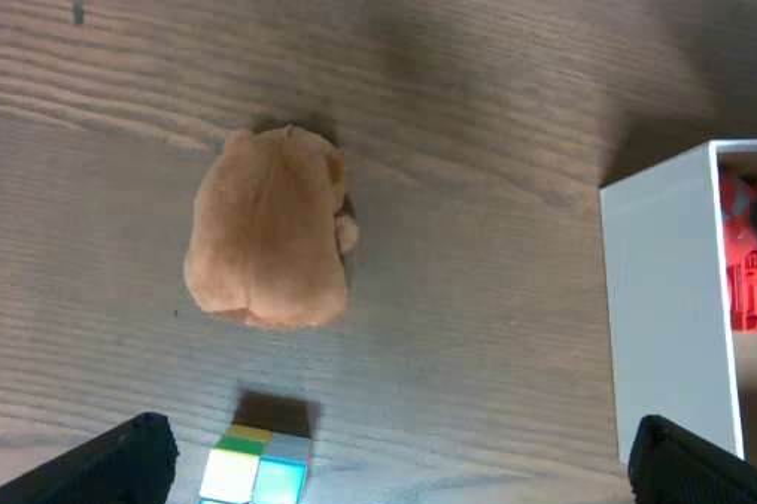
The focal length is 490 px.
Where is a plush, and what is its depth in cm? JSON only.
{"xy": [270, 231], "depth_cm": 22.6}
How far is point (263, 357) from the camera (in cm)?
30.2
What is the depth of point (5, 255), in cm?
28.7
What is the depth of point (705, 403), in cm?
25.2
